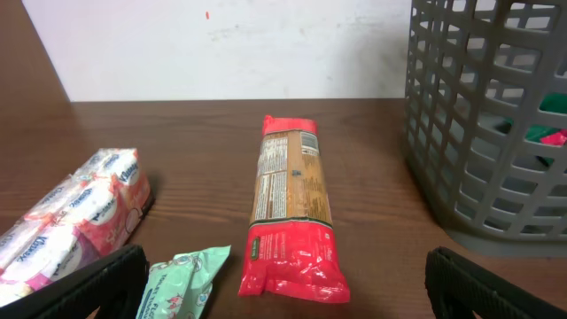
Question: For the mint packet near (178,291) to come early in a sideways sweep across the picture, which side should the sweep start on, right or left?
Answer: left

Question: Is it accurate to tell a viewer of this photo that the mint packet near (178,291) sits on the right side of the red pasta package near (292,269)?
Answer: no

